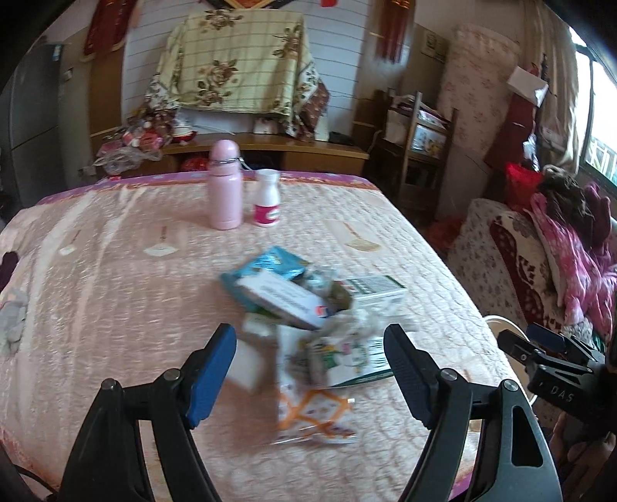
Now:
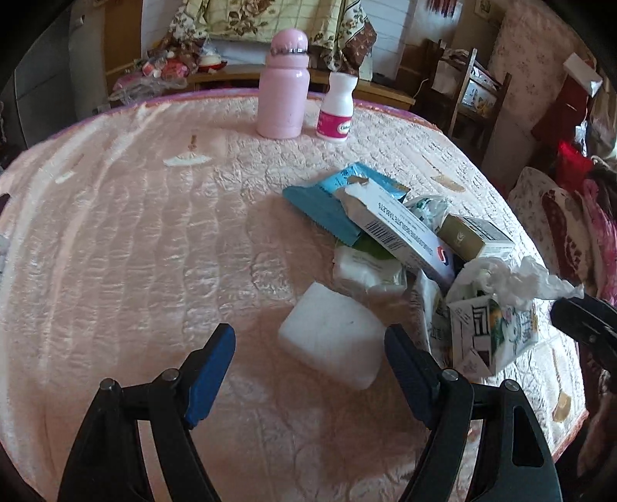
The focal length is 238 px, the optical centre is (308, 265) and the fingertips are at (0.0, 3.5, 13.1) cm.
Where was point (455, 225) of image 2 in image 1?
[337, 288]
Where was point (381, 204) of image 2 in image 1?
[265, 286]
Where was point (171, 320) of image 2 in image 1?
[154, 356]
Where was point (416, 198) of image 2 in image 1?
[311, 271]
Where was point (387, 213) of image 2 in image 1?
[268, 291]
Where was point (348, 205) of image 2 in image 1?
[243, 289]
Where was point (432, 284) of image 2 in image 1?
[300, 332]
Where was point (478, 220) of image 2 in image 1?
[371, 276]
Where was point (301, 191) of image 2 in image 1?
[228, 277]
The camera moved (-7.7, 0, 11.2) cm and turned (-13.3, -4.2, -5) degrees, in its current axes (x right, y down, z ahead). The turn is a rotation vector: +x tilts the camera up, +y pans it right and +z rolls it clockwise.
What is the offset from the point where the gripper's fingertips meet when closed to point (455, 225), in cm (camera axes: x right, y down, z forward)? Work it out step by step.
In image 1: (337, 288)
Lens distortion: too large to triangulate
Depth by eye ≈ 18.9 cm
Right of the camera ≈ 13.8 cm
Down from the camera ≈ -3.7 cm
Offset = (right, down, depth) - fingertips = (13.8, -3.7, 18.9) - (0.0, 3.5, 13.1) = (13.8, -7.2, 5.8) cm
Between the fingers? no
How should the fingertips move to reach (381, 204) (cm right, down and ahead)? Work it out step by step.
In image 1: (265, 286)
Lens distortion: small
Corrected for the turn = (265, 286) rotated by (13.3, 4.2, 5) degrees = (283, 227)
Disparity in x = 283 - 381 = -98 px
Pixels from centre = 283 - 308 = -25 px
Depth = (focal length × move right - pixels from centre × move ahead) / disparity = (238 × (-7.7) - (-25) × 11.2) / (-98) = (-1832.6 - (-280)) / (-98) = -1552.6 / (-98) = 15.8 cm
Right of the camera ≈ 5.2 cm
Down from the camera ≈ -4.3 cm
Offset = (right, down, depth) - fingertips = (5.2, -4.3, 15.8) - (0.0, 3.5, 13.1) = (5.2, -7.8, 2.7) cm
Between the fingers? no
